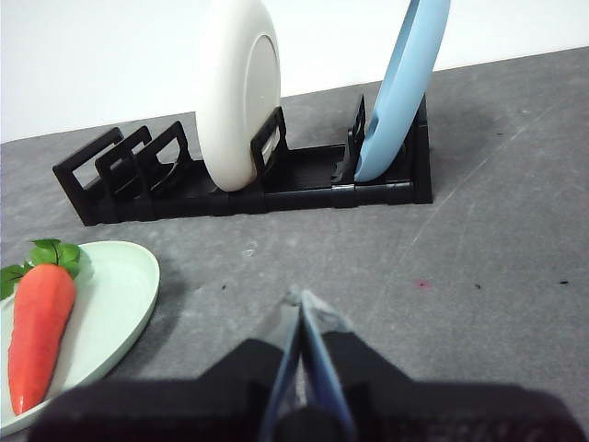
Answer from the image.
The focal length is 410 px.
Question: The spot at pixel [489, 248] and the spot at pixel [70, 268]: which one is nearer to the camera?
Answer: spot at pixel [489, 248]

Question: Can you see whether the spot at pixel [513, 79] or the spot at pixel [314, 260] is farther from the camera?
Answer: spot at pixel [513, 79]

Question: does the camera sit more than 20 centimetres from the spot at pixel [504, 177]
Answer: Yes.

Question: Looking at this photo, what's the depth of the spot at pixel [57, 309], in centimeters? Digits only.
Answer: 32.6

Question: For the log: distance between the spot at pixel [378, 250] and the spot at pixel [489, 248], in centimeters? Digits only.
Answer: 8.3

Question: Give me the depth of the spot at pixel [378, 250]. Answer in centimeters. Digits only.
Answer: 34.1

